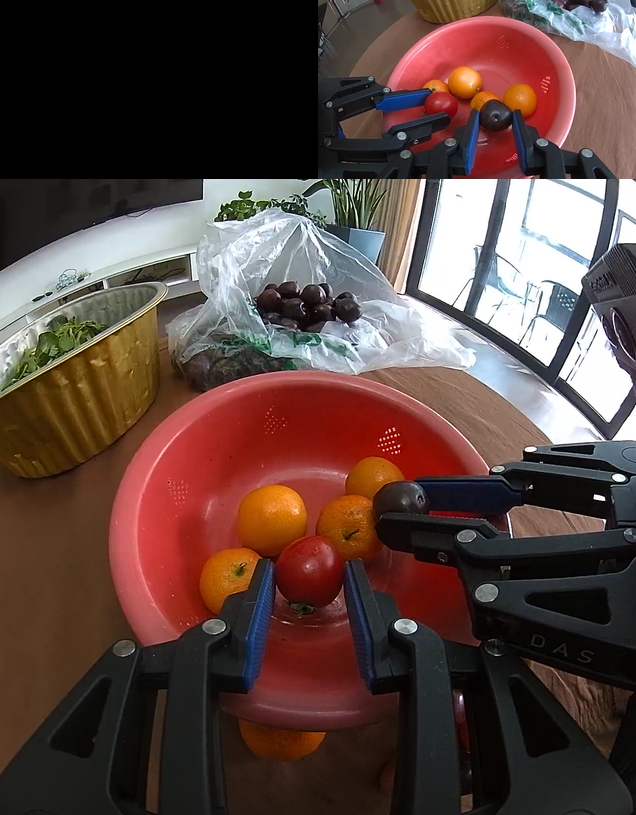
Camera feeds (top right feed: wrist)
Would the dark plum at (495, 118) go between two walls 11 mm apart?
No.
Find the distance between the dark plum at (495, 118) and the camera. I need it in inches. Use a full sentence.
The dark plum at (495, 118) is at a depth of 4.4 in.
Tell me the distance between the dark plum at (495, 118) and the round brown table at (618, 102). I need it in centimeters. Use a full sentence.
The dark plum at (495, 118) and the round brown table at (618, 102) are 17.7 cm apart.
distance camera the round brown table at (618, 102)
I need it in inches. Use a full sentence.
From the viewpoint of this photo, the round brown table at (618, 102) is 6.2 in away.
